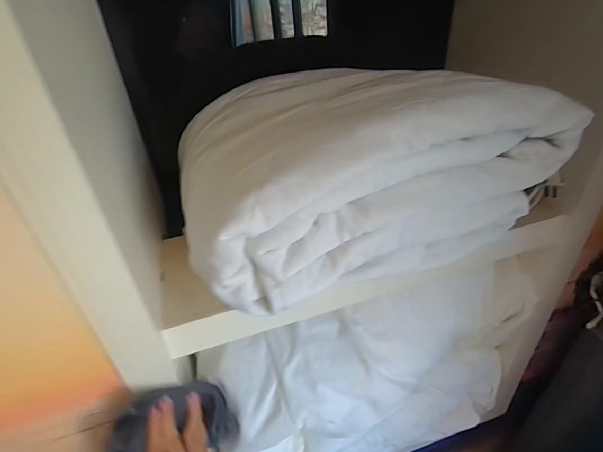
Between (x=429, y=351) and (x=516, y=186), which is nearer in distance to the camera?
(x=516, y=186)

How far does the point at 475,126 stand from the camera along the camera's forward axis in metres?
0.330

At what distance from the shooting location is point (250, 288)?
328 millimetres

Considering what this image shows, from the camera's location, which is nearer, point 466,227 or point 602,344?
point 466,227

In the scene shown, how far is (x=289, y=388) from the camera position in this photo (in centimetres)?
43.5

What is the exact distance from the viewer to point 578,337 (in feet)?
1.928

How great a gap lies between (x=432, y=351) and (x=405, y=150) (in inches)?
13.31

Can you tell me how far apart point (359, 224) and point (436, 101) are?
13.0 centimetres

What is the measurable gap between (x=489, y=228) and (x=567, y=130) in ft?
0.396

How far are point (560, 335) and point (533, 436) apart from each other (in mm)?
233

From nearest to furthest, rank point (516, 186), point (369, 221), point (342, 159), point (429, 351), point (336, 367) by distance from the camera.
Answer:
point (342, 159) → point (369, 221) → point (516, 186) → point (336, 367) → point (429, 351)

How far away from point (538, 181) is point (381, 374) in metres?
0.289

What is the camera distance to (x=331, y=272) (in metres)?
0.342

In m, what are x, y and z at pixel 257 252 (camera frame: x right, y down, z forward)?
(-0.040, 0.024, 0.320)

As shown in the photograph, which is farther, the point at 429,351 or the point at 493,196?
the point at 429,351

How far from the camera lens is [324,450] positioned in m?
0.491

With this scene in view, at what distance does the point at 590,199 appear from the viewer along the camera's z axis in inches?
17.23

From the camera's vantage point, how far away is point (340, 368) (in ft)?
1.447

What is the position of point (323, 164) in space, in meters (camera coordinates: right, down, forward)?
(0.018, -0.052, 0.298)

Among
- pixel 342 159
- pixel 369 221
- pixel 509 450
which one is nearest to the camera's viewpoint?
pixel 342 159

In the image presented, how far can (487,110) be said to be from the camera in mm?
329

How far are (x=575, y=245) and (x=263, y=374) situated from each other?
452 millimetres

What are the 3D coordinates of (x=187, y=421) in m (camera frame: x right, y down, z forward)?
(-0.131, 0.225, 0.409)
